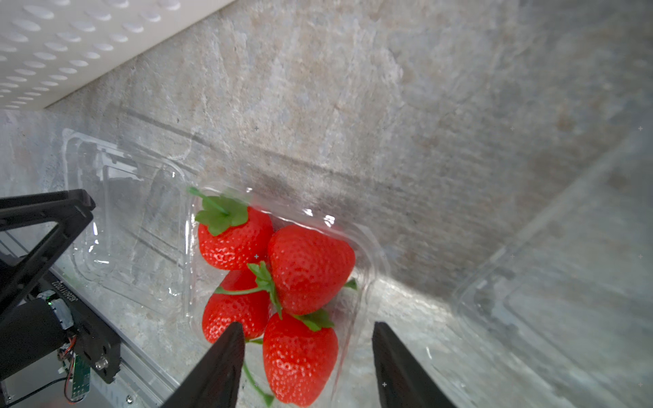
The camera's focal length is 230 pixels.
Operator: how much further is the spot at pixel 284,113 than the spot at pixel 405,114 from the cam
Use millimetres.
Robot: 22 millimeters
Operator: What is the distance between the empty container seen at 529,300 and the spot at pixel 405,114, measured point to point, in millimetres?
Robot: 93 millimeters
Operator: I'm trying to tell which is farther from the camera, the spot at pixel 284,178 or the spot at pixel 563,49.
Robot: the spot at pixel 284,178
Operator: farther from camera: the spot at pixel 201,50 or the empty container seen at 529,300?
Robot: the spot at pixel 201,50
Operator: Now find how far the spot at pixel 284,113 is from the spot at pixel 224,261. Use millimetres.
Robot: 81 millimeters
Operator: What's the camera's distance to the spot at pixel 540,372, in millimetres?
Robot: 102 millimeters
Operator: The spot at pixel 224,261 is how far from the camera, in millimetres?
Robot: 122 millimeters
